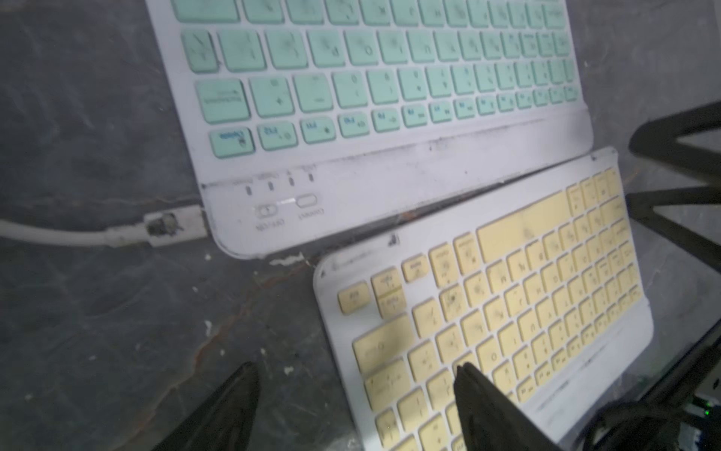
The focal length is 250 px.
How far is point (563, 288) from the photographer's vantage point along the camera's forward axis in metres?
0.16

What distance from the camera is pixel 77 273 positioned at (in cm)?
7.9

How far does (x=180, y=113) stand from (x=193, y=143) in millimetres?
10

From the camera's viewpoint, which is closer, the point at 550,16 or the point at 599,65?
the point at 550,16

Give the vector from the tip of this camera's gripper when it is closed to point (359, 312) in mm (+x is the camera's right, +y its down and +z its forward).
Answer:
(1, -16, 14)

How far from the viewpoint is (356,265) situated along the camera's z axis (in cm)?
11.0

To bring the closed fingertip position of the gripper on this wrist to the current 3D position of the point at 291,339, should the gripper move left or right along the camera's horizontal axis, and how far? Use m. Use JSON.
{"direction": "left", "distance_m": 0.027}

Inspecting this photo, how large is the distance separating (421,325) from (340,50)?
0.12 meters

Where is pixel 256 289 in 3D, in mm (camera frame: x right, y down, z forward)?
(-40, 22, 98)

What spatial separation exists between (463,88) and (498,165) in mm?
45

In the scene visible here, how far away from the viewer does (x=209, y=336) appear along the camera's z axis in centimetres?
9.2

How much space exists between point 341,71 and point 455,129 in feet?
0.21

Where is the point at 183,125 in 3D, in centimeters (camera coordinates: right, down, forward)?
(-6.1, -3.4, 8.8)

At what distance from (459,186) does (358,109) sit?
0.208 feet

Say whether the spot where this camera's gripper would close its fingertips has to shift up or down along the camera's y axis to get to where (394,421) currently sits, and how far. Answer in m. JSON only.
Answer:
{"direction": "down", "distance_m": 0.032}

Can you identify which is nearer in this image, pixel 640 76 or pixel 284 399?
pixel 284 399

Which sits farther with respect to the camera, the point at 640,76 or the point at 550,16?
the point at 640,76

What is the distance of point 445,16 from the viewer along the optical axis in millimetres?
134

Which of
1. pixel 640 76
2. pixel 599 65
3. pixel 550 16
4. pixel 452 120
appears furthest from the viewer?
pixel 640 76

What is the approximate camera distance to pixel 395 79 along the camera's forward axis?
0.393 feet

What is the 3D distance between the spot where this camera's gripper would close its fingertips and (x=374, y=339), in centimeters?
1.8

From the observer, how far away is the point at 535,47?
0.526 feet

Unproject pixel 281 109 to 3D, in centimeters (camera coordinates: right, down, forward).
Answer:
(-3.0, -4.4, 10.0)

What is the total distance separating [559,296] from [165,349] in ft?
0.68

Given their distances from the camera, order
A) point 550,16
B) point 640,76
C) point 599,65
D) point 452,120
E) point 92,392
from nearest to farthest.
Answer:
point 92,392
point 452,120
point 550,16
point 599,65
point 640,76

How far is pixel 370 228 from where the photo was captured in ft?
0.38

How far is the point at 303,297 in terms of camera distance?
10.4cm
